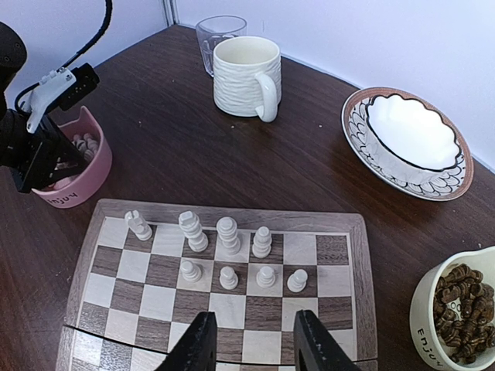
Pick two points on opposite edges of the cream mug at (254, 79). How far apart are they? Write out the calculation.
Physical size ≈ 9.2 cm
Opposite edges: (213, 79), (281, 79)
Size in pixels = 281 − 213 = 68 px
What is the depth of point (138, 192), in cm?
29.7
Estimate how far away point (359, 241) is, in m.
0.235
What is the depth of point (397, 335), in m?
0.200
